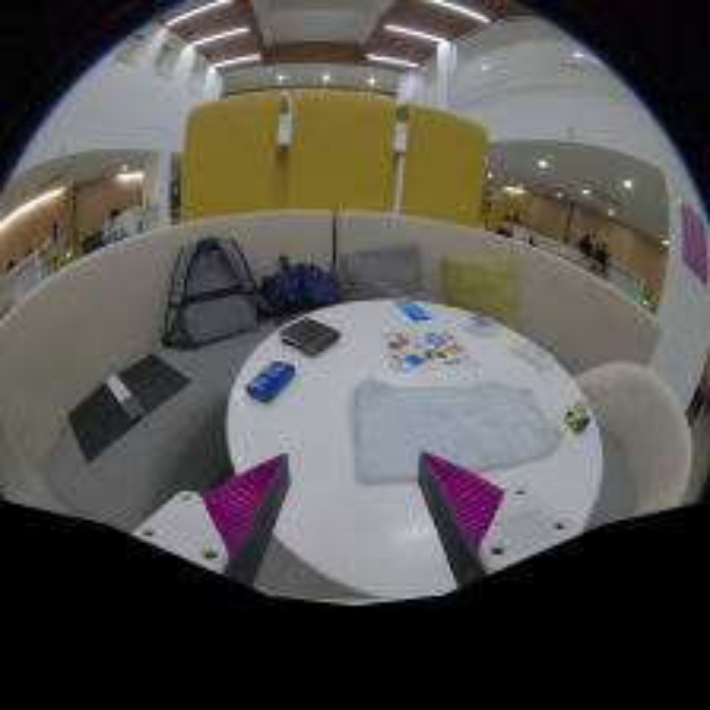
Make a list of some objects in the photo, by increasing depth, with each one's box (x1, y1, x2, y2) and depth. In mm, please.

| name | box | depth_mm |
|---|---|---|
| yellow and blue box | [564, 399, 590, 434] | 423 |
| light blue towel | [352, 380, 561, 482] | 428 |
| blue packet | [244, 361, 295, 403] | 472 |
| black wallet | [279, 317, 342, 355] | 619 |
| sticker sheet | [384, 333, 475, 371] | 637 |
| blue card | [393, 301, 431, 320] | 821 |
| gray backpack | [162, 238, 273, 349] | 1040 |
| dark blue bag | [263, 257, 339, 314] | 1206 |
| gray pillow | [339, 241, 431, 301] | 1277 |
| yellow green pillow | [444, 257, 517, 330] | 1287 |

